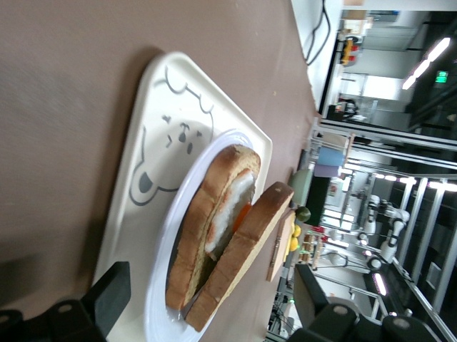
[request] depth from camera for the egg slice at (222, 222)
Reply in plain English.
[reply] The egg slice at (222, 222) sits about 22.9 cm away.
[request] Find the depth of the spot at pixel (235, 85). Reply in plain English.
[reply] 32.2 cm or so.
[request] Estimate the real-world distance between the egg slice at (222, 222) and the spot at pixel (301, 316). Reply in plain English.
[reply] About 10.9 cm, straight-line.
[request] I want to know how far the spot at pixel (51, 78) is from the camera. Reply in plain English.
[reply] Somewhere near 12.3 cm.
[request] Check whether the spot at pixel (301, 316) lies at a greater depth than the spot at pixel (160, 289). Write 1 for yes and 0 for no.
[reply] 0
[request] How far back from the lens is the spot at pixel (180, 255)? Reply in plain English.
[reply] About 21.6 cm.
